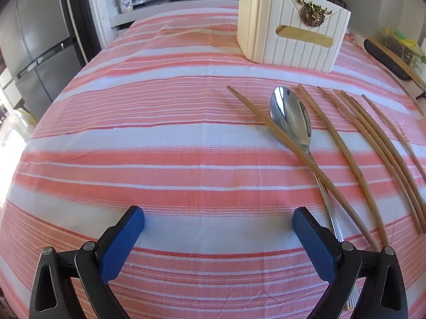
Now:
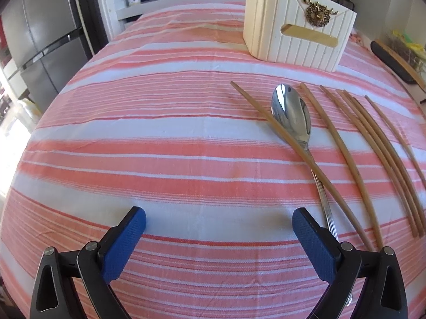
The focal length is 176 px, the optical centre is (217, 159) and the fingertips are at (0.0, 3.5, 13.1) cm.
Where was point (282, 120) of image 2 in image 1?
[281, 125]
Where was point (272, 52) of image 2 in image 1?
[268, 54]
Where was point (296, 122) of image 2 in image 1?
[296, 126]
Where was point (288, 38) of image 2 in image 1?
[283, 40]
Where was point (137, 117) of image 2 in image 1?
[133, 126]
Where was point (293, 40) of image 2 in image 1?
[288, 41]
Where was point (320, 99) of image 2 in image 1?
[318, 100]
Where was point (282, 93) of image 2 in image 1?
[280, 96]
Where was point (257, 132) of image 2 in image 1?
[256, 137]
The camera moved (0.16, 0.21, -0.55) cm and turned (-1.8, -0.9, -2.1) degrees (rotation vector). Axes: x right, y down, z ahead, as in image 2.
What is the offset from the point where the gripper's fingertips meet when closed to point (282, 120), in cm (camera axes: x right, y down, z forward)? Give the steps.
Same point in image 1: (281, 125)
Lens distortion: small
With the camera's turn undone = (281, 125) rotated by (1.8, 0.9, 2.1) degrees = (286, 121)
Disparity in x = 286 - 282 = 4 px, too small to triangulate
Depth by eye ≈ 14.5 cm
Right of the camera ≈ 5.7 cm
Down from the camera ≈ -3.4 cm
Offset = (right, down, depth) - fingertips = (5.7, -3.4, 14.5) - (0.0, 3.5, 13.1) = (5.7, -6.9, 1.4) cm
Between the fingers? no
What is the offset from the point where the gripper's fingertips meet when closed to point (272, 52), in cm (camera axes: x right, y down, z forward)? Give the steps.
Same point in image 1: (268, 54)
Lens distortion: too large to triangulate
Depth by eye ≈ 21.0 cm
Right of the camera ≈ 7.9 cm
Down from the camera ≈ -15.4 cm
Offset = (right, down, depth) - fingertips = (7.9, -15.4, 21.0) - (0.0, 3.5, 13.1) = (7.9, -18.9, 7.9) cm
Between the fingers? no
